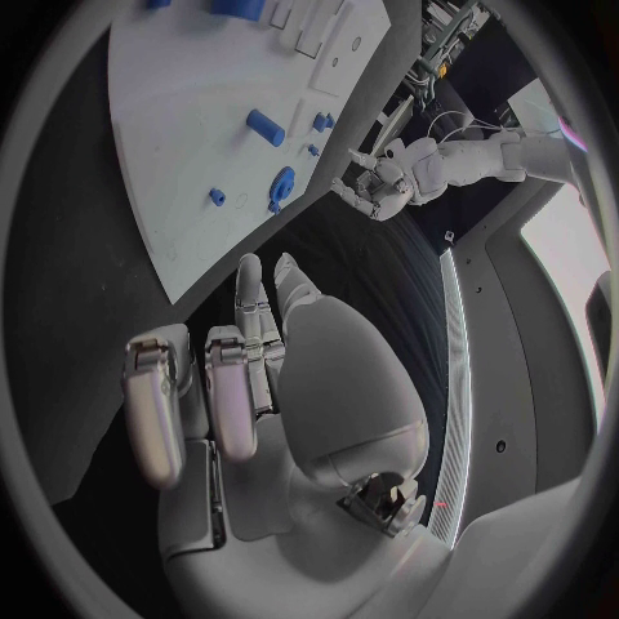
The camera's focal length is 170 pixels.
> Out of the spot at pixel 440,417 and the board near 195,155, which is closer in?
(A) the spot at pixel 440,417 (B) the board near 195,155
(B) the board near 195,155
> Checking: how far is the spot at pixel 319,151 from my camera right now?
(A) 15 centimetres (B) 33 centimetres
(B) 33 centimetres
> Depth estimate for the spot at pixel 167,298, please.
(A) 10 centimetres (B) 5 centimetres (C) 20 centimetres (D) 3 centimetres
(C) 20 centimetres
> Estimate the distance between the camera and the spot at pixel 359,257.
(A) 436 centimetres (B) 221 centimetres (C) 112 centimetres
(C) 112 centimetres
